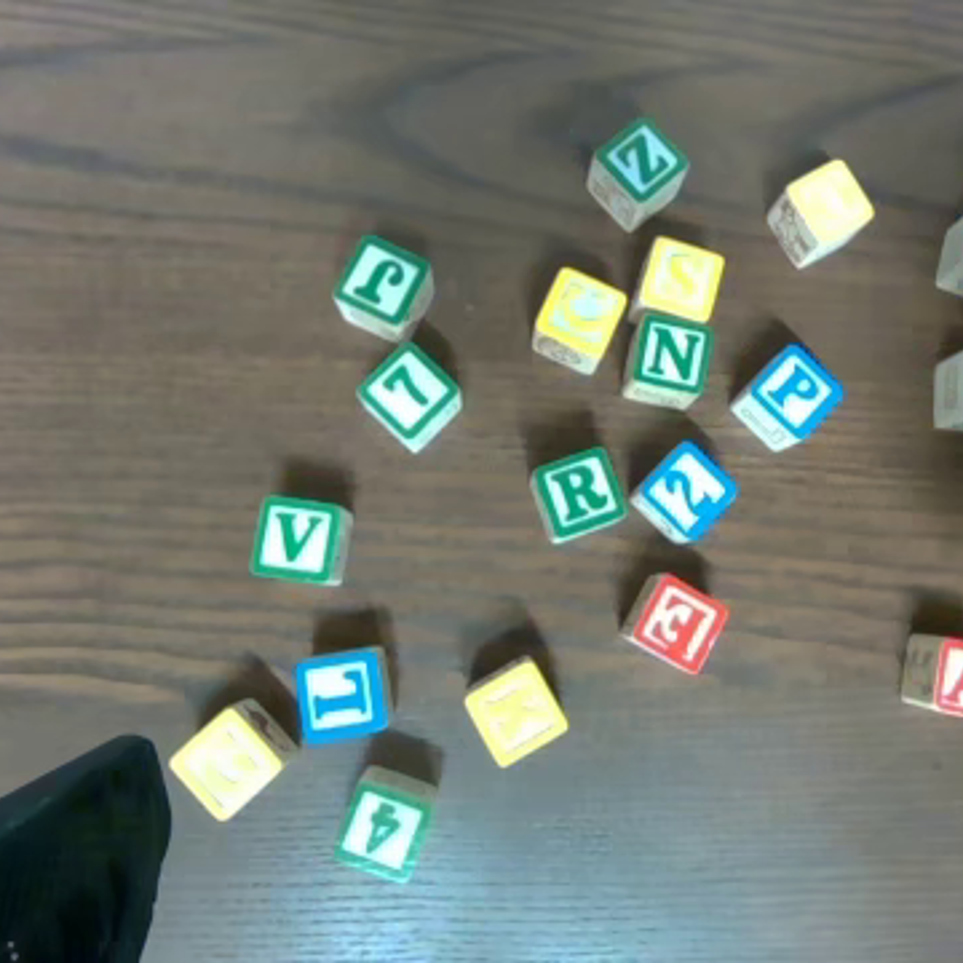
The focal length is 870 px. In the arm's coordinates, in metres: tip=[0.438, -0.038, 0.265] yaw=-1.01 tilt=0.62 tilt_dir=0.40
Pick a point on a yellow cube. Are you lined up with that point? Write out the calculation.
Yellow cube: at (512, 707)
Going straight down, the gripper lands at: (498, 669)
Error right in the picture ≈ 0.006 m
Error up in the picture ≈ -0.015 m
Picture right, in the arm's axes = (cos(yaw), sin(yaw)) = (cos(-1.01), sin(-1.01)) = (0.532, -0.847)
Picture up, in the arm's axes = (-sin(yaw), cos(yaw)) = (0.847, 0.532)
Move = error right × picture right + error up × picture up = 0.006 × (0.532, -0.847) + (-0.015) × (0.847, 0.532) = (-0.010, -0.013) m
New position = tip + move = (0.438, -0.038) + (-0.010, -0.013) = (0.428, -0.051) m
Length of the move = √((-0.010)² + (-0.013)²) = 0.016 m
Lined up (within 0.02 m)? 0.016 < 0.02, so yes
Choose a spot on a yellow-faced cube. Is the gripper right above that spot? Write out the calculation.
Yellow-faced cube: at (239, 750)
Going straight down, the gripper lands at: (498, 669)
Error right in the picture ≈ -0.094 m
Error up in the picture ≈ -0.031 m
Picture right, in the arm's axes = (cos(yaw), sin(yaw)) = (cos(-1.01), sin(-1.01)) = (0.532, -0.847)
Picture up, in the arm's axes = (-sin(yaw), cos(yaw)) = (0.847, 0.532)
Move = error right × picture right + error up × picture up = -0.094 × (0.532, -0.847) + (-0.031) × (0.847, 0.532) = (-0.076, 0.063) m
New position = tip + move = (0.438, -0.038) + (-0.076, 0.063) = (0.362, 0.025) m
Length of the move = √((-0.076)² + 0.063²) = 0.099 m
Lined up (within 0.02 m)? 0.099 ≥ 0.02, so no
